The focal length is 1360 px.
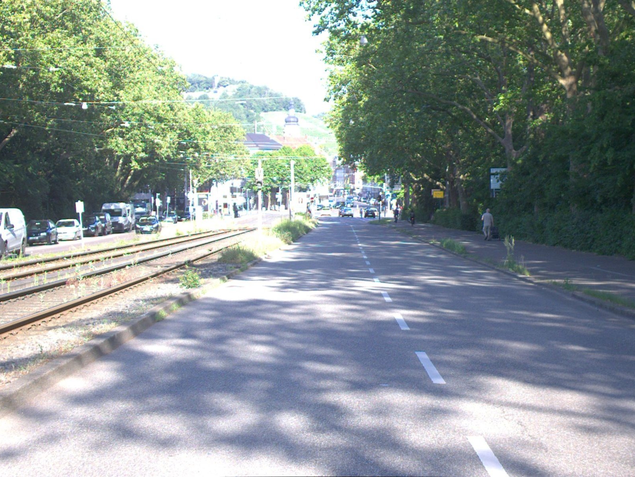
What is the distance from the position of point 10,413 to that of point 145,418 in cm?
105

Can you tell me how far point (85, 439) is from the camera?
30.9 feet

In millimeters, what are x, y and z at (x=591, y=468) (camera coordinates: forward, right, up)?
(8445, 1703, -1420)

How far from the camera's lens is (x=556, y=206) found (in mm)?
63631

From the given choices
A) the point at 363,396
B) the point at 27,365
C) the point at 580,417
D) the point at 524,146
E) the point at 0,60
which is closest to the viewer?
the point at 580,417

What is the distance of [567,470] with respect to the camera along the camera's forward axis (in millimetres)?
8431

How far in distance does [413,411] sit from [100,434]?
2.69 m

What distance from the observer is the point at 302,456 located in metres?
8.95

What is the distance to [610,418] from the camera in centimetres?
1070

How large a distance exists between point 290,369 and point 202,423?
3.60m

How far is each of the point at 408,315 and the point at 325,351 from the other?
5.87 metres

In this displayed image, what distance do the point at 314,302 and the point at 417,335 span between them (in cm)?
686

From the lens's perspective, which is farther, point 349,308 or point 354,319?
point 349,308

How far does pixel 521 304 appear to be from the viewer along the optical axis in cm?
2489

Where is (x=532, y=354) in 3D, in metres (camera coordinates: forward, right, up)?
(15.75, 2.50, -1.33)

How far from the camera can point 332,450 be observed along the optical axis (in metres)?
9.12

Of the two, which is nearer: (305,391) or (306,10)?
(305,391)

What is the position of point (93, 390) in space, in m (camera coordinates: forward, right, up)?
(12.02, -1.98, -1.33)

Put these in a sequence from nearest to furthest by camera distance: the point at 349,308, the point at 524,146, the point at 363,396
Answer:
1. the point at 363,396
2. the point at 349,308
3. the point at 524,146

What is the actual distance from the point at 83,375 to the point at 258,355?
282cm

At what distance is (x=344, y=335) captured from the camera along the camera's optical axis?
1791 cm

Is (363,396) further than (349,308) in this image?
No

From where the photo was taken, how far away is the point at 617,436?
976 centimetres
